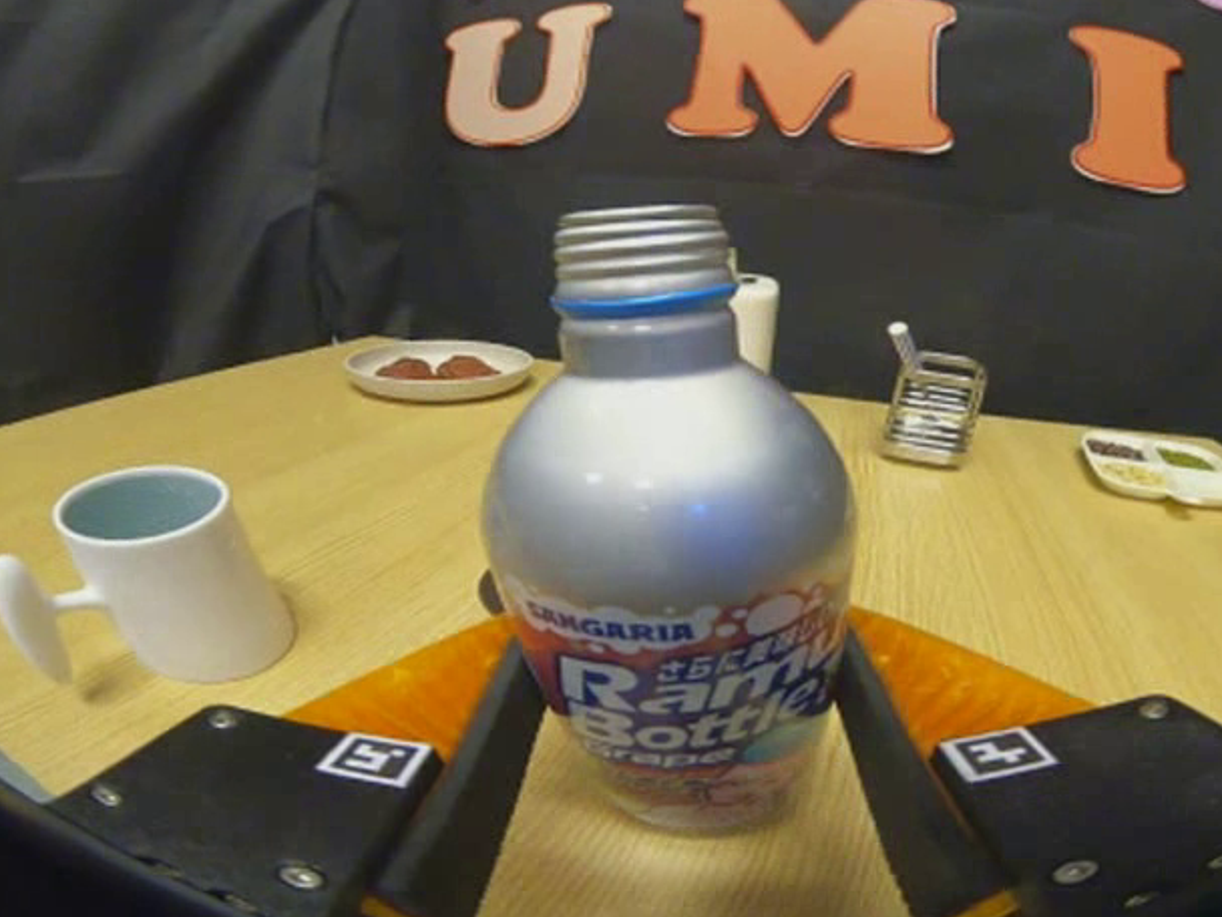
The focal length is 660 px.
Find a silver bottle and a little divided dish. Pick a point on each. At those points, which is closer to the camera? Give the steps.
Silver bottle: pixel (668, 541), depth ≈ 9.1 cm
Little divided dish: pixel (1164, 467), depth ≈ 50.1 cm
Depths: 9.1 < 50.1
Closer to the camera: silver bottle
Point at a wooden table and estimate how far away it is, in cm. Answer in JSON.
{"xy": [1174, 602], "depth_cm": 29.7}
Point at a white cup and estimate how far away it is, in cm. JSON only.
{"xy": [169, 572], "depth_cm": 17.6}
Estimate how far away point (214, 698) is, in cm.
18.6
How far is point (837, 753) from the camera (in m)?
0.203
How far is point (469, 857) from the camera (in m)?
0.070
